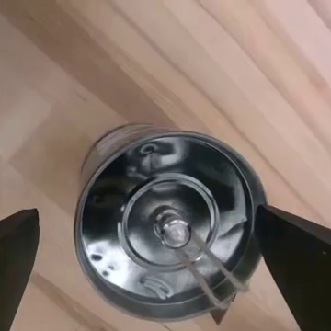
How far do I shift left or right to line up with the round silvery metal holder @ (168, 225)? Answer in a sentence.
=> To be in line with the round silvery metal holder @ (168, 225), the fingertips should slide 0.3 inches to the right.
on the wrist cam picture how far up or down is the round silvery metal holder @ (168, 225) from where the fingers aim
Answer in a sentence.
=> To line the gripper up with the round silvery metal holder @ (168, 225) in its own frame, it must move 0.2 inches down.
